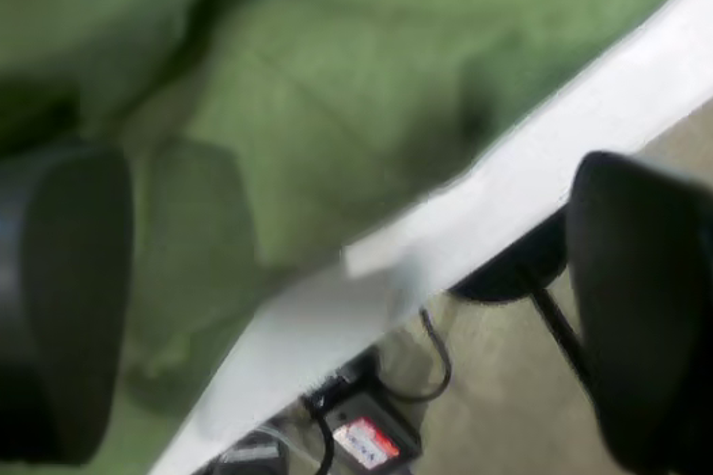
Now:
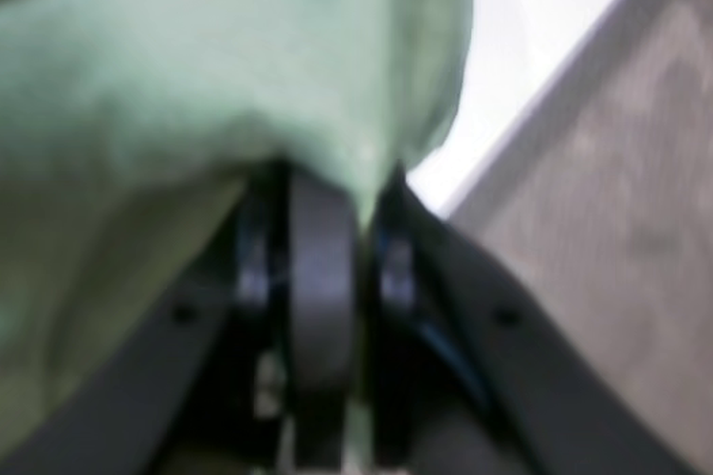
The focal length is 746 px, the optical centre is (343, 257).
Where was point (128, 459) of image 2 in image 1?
on the gripper
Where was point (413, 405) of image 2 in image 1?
on the gripper
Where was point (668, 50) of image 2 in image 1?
out of view
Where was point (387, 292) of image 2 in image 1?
on the gripper
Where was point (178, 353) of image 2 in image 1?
on the gripper
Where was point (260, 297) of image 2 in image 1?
on the gripper
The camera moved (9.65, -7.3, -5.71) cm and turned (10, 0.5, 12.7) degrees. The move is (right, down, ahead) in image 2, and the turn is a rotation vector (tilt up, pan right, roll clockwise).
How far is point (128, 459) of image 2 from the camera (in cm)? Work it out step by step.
Same point in image 1: it moves with the camera, so can't triangulate
Depth ≈ 6.3 cm
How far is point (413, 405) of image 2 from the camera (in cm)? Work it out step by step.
Same point in image 1: it moves with the camera, so can't triangulate
Depth ≈ 9.3 cm
